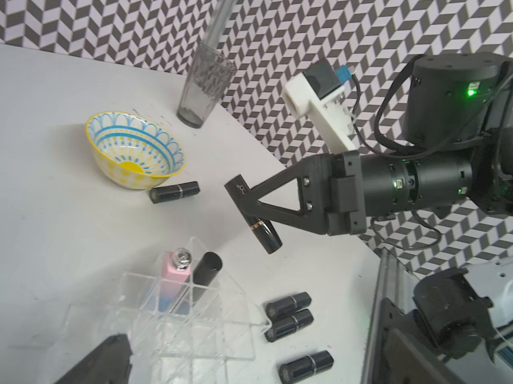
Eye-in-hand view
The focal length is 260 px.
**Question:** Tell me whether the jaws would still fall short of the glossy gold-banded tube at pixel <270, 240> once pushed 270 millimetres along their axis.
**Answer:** No.

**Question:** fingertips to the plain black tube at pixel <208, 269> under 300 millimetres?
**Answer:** Yes.

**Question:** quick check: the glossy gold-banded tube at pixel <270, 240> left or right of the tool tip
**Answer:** Right.

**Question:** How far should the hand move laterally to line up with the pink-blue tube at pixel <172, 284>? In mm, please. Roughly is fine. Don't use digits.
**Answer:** Sixty-six millimetres to the left.

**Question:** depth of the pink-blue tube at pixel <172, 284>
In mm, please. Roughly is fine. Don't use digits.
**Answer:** Two hundred thirty-three millimetres.

